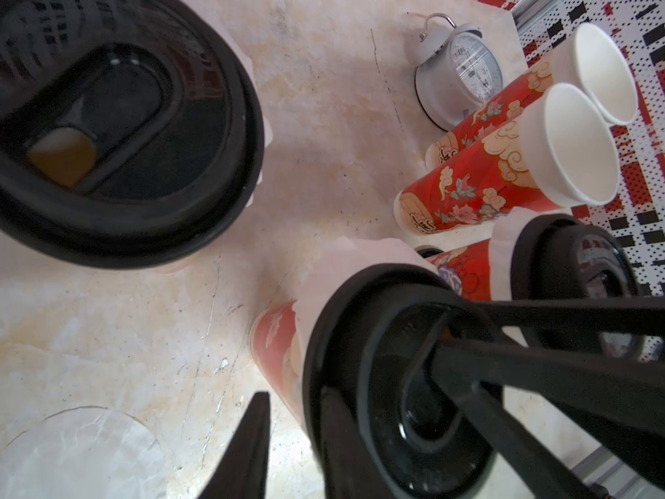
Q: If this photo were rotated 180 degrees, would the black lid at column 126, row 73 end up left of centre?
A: no
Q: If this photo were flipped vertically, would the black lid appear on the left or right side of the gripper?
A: left
